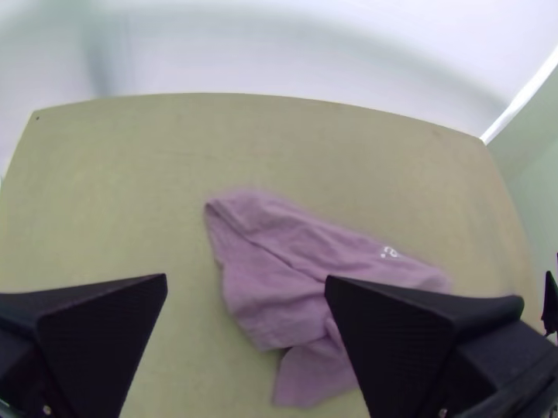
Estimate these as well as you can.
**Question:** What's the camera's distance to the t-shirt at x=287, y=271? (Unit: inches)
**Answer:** Somewhere near 11in.

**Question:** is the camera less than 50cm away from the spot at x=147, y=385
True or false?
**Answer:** true

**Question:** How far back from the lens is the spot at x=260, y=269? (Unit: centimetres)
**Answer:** The camera is 29cm from the spot at x=260, y=269.

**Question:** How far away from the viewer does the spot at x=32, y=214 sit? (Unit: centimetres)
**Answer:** About 25cm from the camera.

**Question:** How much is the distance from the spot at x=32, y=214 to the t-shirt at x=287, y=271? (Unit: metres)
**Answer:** My estimate is 0.35m.

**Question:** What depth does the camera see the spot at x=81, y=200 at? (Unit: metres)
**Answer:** That's 0.29m.

